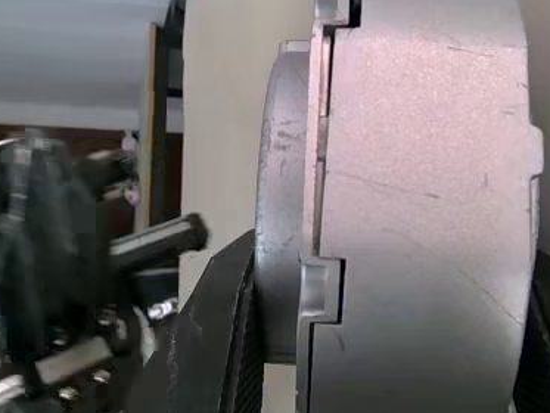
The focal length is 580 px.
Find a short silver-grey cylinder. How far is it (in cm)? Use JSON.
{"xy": [412, 227], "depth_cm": 6.7}
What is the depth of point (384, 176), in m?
0.068
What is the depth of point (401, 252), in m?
0.067
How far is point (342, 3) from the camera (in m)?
0.076
